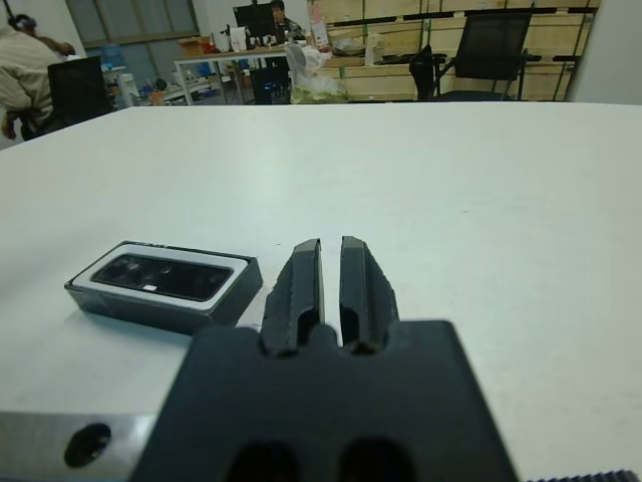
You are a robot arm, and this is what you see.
Report the depth value at point (185, 164). In cm, please. Answer: about 40.3cm
Am I right that point (451, 98) is closer to the camera than point (608, 290), or not? (yes/no) Answer: no
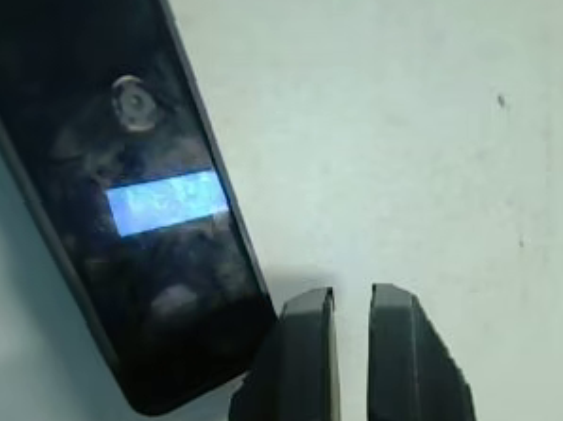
Report the depth value at point (531, 44). In cm, please. Answer: about 14.2cm
Am I right that point (371, 91) is closer to the camera than point (78, 140), or not? (yes/no) Answer: no
